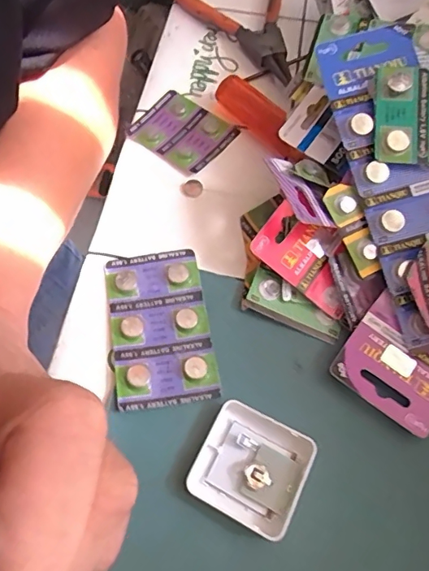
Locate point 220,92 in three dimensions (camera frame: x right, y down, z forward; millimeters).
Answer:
(4, -127, 319)

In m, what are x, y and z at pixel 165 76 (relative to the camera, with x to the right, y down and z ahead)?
(-0.035, -0.148, 0.343)

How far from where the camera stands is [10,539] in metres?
0.088

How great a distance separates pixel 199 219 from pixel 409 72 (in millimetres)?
135

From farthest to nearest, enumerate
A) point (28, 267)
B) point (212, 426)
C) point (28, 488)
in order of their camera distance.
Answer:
point (212, 426) → point (28, 267) → point (28, 488)

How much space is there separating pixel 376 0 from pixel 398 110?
111 mm

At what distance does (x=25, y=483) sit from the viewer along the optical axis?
9.1cm

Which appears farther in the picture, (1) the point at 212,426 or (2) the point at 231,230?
(2) the point at 231,230

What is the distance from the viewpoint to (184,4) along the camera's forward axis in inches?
14.61

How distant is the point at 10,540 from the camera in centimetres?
8.8

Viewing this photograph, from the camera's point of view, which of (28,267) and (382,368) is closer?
(28,267)

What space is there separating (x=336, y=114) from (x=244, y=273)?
0.097 metres

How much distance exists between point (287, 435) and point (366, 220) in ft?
0.369

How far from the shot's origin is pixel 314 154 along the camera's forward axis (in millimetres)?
275

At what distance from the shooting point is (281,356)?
0.843 ft

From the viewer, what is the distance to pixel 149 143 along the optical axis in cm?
31.1

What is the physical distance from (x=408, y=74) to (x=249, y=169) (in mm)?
103

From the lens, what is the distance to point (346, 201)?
25.5 centimetres

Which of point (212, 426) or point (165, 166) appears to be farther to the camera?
point (165, 166)

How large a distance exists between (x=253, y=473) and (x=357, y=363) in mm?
72

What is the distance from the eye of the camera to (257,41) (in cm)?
34.3

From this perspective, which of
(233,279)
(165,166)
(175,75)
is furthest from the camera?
(175,75)

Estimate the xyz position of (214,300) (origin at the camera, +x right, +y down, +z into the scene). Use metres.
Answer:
(0.000, 0.008, 0.266)
